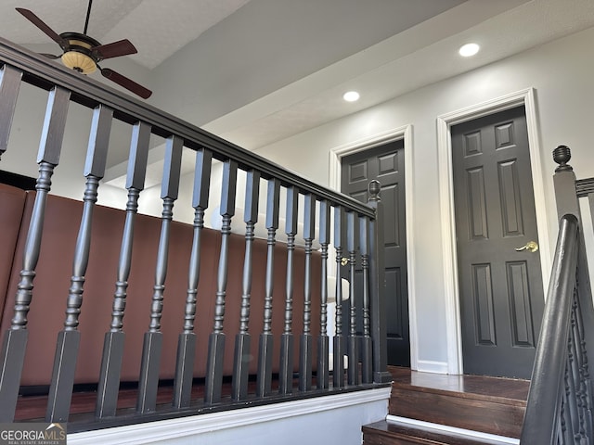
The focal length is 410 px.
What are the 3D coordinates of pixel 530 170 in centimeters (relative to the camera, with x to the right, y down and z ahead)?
(172, -39, 298)

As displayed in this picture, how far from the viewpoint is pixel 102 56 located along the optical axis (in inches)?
130

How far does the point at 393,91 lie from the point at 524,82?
1076 millimetres

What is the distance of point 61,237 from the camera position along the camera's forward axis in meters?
1.22

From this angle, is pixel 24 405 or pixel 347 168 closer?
pixel 24 405

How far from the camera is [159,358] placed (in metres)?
1.13

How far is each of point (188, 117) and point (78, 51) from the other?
156 cm

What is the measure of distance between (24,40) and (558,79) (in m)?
5.86

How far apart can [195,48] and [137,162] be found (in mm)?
4293

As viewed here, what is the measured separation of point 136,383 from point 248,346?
45 cm

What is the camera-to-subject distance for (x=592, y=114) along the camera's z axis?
2738 mm

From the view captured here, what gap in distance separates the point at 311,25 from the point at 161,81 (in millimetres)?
2763

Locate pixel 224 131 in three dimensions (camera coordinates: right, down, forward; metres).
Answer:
(-0.81, -1.01, 4.48)

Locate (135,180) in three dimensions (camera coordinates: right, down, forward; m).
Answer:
(-0.46, -0.12, 1.15)

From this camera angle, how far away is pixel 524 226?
116 inches

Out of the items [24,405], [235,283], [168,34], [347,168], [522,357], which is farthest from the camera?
[168,34]

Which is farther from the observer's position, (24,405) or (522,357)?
(522,357)

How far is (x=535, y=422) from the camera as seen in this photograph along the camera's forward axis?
91 centimetres

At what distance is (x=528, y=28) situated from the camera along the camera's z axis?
286cm

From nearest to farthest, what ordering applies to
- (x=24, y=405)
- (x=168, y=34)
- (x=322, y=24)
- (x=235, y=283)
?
(x=24, y=405) < (x=235, y=283) < (x=322, y=24) < (x=168, y=34)

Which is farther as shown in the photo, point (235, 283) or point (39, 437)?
point (235, 283)

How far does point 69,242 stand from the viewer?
4.05ft

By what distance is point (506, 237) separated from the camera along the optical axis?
301 cm
